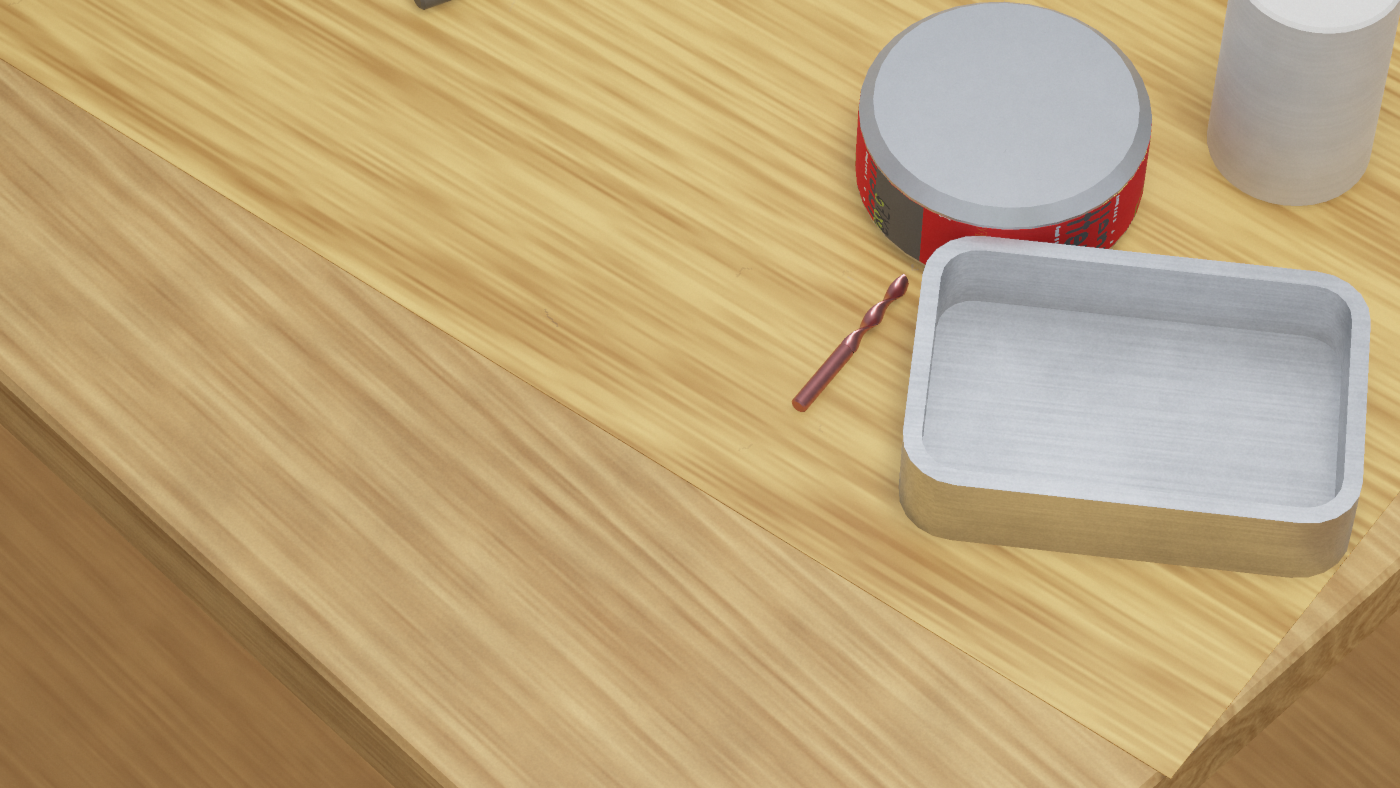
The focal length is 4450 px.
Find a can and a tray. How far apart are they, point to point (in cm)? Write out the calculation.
Can: at (1001, 131), depth: about 128.1 cm
Tray: at (1136, 406), depth: about 126.4 cm
Difference across the image: about 8.7 cm
Depth difference = 128.1 - 126.4 = 1.7 cm
Total distance = sqrt(difference across the image^2 + depth difference^2) = sqrt(8.7^2 + 1.7^2) = 8.9 cm
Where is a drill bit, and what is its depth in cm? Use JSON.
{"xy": [847, 347], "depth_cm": 127.3}
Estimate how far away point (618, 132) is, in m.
1.325
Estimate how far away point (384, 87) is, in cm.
133.4
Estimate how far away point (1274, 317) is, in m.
1.274
